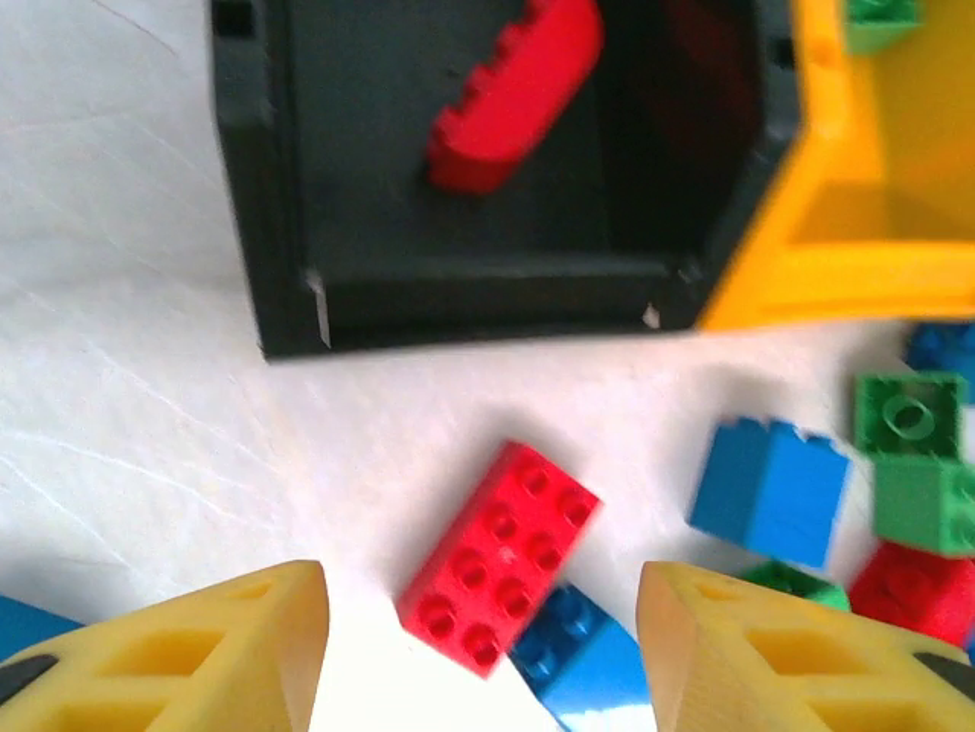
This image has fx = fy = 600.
Which side of the red lego at x=485, y=580, left or right in the image, would need padding to protect it from a sideways knock against the small blue brick at x=28, y=626?
A. right B. left
B
In the camera view, is neither 'the gripper is left of the blue lego at x=770, y=491' nor 'the blue lego at x=770, y=491 is right of the gripper' false?
A. no B. yes
B
If I put my fingers on the right side of the small blue brick at x=28, y=626, from the camera's view, are they between the small blue brick at x=28, y=626 and the blue lego at x=770, y=491?
A. no B. yes
B
